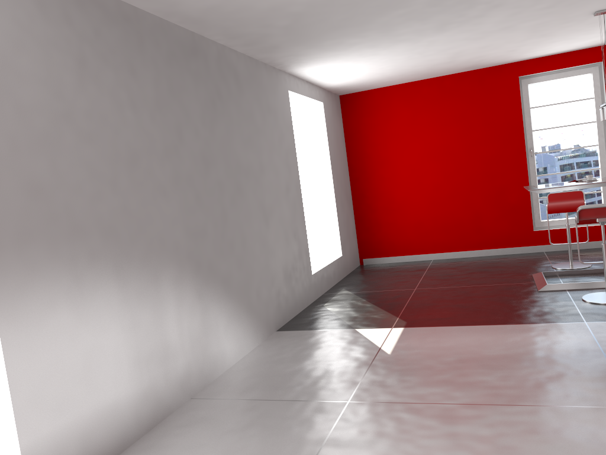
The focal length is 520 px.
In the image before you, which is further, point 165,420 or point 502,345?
point 502,345

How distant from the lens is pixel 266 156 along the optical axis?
5.13 m

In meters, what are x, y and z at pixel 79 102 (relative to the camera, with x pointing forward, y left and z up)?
(2.83, 1.21, 0.67)

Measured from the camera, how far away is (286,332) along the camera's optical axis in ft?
16.0

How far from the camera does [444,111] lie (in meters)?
7.44

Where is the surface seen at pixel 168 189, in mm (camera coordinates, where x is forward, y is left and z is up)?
(3535, 903, 257)

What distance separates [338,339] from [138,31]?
2.80 m

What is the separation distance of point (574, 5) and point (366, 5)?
212cm

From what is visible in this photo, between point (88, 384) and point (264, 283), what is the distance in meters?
2.25

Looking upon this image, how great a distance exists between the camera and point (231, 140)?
4465 millimetres

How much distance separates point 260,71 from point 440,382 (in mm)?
3392

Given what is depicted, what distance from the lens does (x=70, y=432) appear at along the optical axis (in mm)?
2565

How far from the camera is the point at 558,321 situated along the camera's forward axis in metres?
4.15

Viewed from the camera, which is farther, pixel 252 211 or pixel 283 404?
pixel 252 211

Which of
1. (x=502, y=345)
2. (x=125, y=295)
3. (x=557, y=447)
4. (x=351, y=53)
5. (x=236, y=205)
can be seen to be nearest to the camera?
(x=557, y=447)

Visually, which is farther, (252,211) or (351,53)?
(351,53)

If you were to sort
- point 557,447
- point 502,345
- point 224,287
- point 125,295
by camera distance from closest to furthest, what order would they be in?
point 557,447 < point 125,295 < point 502,345 < point 224,287

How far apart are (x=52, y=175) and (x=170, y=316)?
123 cm

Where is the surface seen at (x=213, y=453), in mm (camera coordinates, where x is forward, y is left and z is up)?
(2739, 465, -1178)

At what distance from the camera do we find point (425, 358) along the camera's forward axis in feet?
12.2

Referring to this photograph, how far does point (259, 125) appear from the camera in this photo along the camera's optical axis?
16.5ft

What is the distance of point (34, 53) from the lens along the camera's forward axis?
102 inches

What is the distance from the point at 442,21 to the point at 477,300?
8.60 feet
